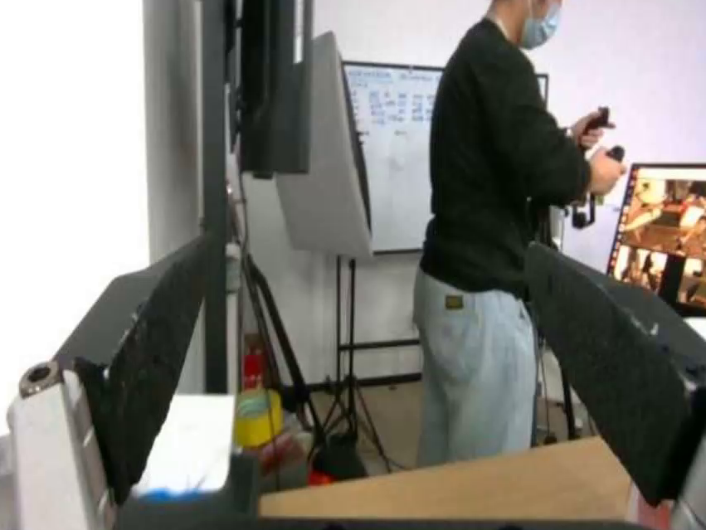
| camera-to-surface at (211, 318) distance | 0.74m |
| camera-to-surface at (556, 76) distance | 3.00m |
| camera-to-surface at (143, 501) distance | 0.49m |
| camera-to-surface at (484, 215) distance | 1.21m |
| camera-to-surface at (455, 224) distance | 1.24m |
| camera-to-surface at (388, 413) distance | 2.78m |
